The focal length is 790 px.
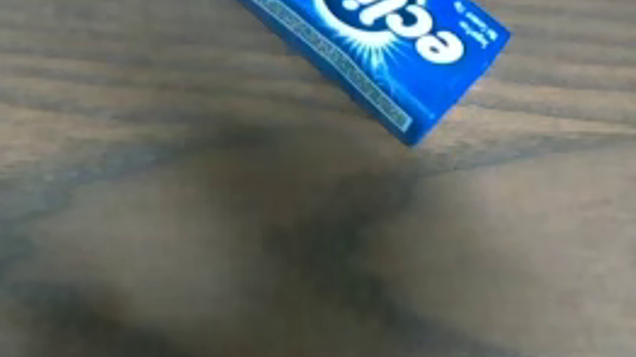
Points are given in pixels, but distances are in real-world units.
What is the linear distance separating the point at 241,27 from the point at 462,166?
0.244ft

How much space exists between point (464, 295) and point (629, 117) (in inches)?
2.97

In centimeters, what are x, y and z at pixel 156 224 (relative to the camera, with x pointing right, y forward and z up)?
(-4.3, 20.5, -1.2)

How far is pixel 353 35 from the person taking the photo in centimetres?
20.6

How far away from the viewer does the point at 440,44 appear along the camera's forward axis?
8.22 inches

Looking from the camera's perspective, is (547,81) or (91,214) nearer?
(91,214)

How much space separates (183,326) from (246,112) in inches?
2.42

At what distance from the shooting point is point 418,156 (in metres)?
0.22

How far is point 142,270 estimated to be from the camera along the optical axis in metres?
0.20

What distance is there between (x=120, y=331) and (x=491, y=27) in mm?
125

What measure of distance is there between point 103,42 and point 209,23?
0.03 metres

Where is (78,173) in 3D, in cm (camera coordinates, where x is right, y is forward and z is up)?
(-6.4, 20.7, 0.1)

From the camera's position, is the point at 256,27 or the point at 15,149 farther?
the point at 256,27

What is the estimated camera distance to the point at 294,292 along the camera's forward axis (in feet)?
0.67

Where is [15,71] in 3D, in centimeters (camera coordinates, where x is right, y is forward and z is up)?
(-8.4, 21.4, 3.0)

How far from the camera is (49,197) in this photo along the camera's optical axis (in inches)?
8.02

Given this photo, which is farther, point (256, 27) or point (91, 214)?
point (256, 27)

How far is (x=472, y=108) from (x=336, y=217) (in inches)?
2.07

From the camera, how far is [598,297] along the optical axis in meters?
0.21

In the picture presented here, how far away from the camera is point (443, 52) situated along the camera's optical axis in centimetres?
20.8

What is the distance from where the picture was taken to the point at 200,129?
0.22m
